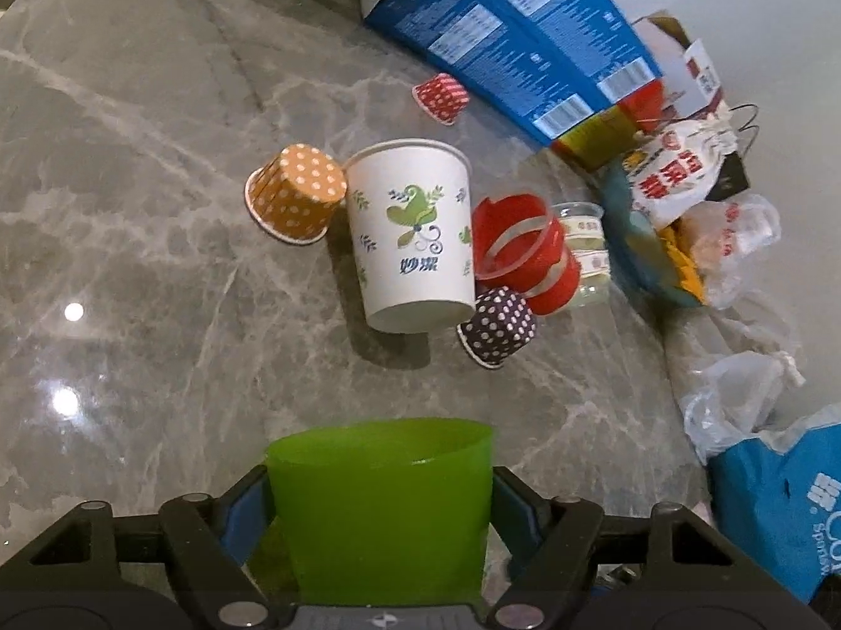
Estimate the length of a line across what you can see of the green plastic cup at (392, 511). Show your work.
Real size ≈ 6.1 cm
Endpoints: (276, 511), (489, 511)
Apparent size = 489 - 276 = 213 px
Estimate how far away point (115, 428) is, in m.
0.143
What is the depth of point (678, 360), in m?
0.544
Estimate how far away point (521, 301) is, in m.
0.281
